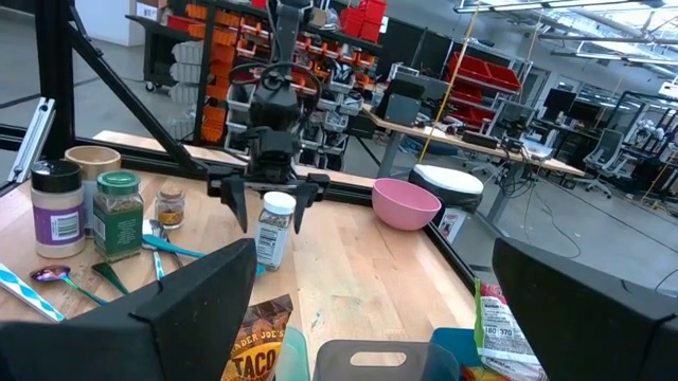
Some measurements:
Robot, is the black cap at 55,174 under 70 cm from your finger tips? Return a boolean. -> True
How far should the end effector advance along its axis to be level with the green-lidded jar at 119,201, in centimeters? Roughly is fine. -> 27 cm.
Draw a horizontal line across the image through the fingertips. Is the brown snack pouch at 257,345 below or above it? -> Below.
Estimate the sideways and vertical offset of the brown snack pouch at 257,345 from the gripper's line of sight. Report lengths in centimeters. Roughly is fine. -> Left by 8 cm, down by 15 cm.
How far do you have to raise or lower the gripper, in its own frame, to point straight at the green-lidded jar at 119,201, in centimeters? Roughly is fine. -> Down by 10 cm.
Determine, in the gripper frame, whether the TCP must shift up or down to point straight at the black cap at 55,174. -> Down.
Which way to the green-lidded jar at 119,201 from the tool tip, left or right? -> Left.
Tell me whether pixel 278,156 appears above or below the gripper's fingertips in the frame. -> Above.
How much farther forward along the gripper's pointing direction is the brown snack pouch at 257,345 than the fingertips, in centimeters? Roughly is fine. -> 11 cm.
